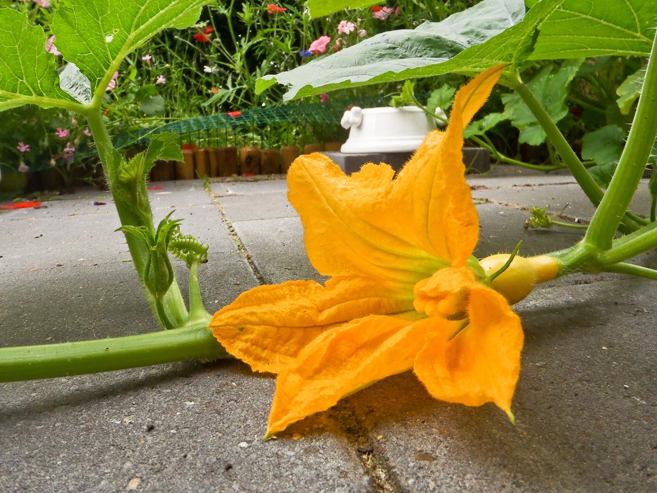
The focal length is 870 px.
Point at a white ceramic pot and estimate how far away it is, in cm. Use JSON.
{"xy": [386, 129], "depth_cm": 115.6}
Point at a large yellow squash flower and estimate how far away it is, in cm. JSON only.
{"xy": [389, 284], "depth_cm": 42.2}
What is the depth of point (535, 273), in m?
0.43
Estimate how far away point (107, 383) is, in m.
0.44
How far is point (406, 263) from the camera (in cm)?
42.0
